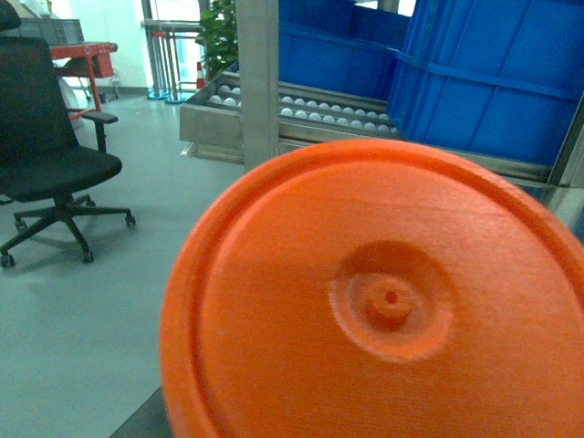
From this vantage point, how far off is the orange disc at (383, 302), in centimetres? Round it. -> 7 cm.
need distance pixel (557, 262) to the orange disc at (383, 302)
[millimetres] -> 39 mm.
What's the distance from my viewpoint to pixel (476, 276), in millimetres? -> 76 mm.
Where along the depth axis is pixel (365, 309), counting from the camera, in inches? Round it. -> 3 in.
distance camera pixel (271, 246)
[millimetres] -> 80 mm.
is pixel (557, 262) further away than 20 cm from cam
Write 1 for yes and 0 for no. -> 0
